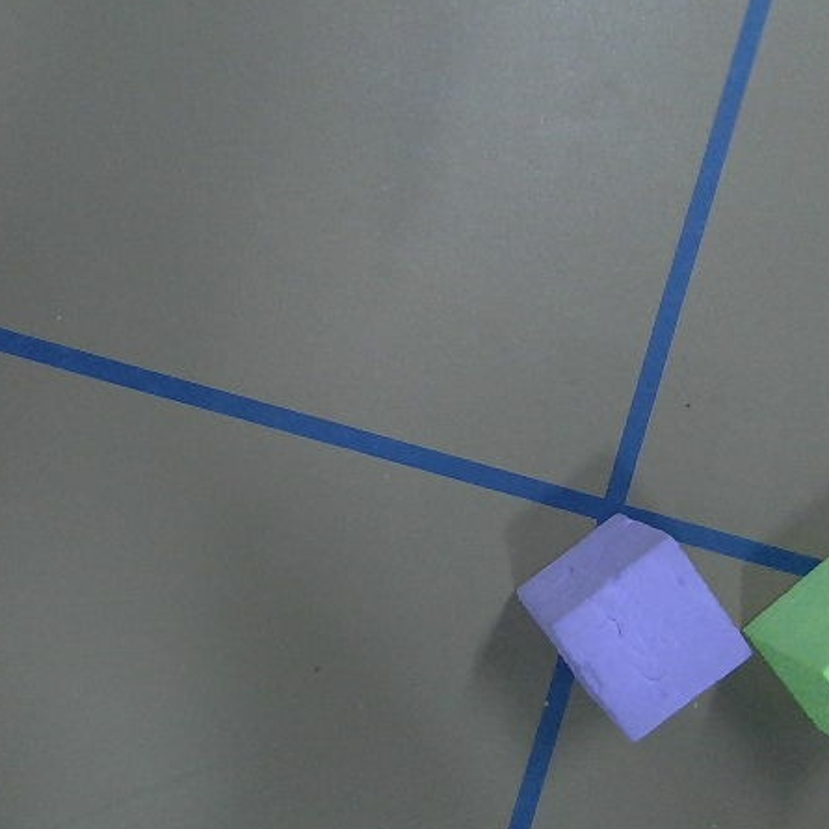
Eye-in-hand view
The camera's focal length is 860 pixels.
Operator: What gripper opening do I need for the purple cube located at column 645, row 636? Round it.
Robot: Close to 6 cm.
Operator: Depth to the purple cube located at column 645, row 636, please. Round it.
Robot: The depth is 33 cm.
